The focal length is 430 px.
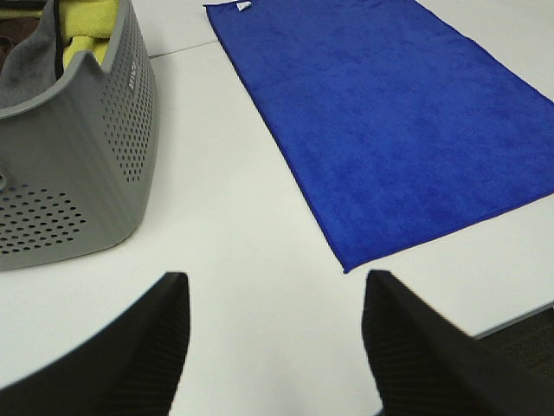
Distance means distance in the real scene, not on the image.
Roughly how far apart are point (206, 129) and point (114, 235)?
0.630 ft

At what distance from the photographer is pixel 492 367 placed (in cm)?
7.3

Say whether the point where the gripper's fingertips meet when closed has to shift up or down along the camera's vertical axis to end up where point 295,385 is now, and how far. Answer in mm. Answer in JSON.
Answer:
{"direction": "down", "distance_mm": 127}

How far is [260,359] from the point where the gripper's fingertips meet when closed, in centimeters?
26.9

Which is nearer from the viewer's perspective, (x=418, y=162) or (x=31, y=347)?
(x=31, y=347)

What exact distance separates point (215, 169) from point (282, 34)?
299 mm

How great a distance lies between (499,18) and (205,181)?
52.2 centimetres

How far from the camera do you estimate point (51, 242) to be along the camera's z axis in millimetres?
415

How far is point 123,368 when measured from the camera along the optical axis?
7.2 centimetres

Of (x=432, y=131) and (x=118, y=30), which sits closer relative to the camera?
(x=118, y=30)

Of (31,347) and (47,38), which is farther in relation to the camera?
(47,38)

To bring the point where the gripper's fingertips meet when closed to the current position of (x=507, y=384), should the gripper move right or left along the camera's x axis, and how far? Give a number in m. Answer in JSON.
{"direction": "right", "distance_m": 0.036}

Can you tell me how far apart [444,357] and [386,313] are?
25mm

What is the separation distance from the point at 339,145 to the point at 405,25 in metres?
0.284

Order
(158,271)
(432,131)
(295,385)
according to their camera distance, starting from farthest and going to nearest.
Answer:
(432,131)
(158,271)
(295,385)

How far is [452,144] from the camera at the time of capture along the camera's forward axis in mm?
501

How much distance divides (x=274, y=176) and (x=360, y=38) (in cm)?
30.3

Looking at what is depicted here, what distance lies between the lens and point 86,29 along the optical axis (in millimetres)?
484

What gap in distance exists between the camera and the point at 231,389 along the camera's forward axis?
351 millimetres

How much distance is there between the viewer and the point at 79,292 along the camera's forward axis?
1.390ft

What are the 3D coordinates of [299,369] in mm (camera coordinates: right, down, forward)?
(20, 149, 356)

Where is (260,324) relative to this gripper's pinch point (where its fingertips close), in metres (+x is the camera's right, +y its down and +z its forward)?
(-0.014, 0.090, 0.263)

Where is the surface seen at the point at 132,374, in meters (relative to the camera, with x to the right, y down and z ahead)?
(-0.025, 0.033, 0.076)

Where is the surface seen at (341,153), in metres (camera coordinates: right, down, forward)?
(0.079, -0.042, 0.508)

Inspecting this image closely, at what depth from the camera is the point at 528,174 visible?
0.462 m

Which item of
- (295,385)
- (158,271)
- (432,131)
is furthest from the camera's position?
(432,131)

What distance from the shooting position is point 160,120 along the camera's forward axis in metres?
0.586
